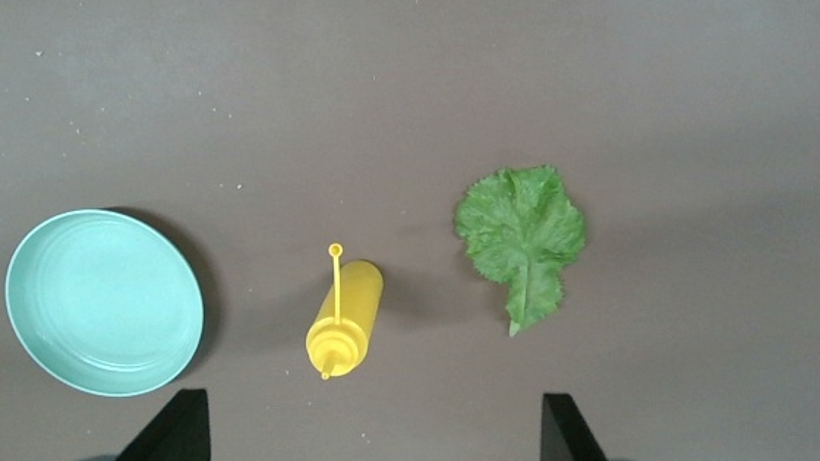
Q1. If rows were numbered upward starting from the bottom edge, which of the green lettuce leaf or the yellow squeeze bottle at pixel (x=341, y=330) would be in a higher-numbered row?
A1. the green lettuce leaf

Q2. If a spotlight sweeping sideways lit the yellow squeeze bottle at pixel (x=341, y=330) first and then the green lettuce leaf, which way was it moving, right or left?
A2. right

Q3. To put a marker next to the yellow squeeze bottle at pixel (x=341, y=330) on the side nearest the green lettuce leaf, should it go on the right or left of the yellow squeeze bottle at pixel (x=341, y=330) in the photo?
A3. right

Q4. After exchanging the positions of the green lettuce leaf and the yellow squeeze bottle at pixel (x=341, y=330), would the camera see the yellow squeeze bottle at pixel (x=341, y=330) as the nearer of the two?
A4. no

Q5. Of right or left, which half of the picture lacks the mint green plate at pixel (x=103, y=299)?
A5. right

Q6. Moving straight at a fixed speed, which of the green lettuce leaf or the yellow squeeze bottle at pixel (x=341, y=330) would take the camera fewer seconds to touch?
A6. the yellow squeeze bottle

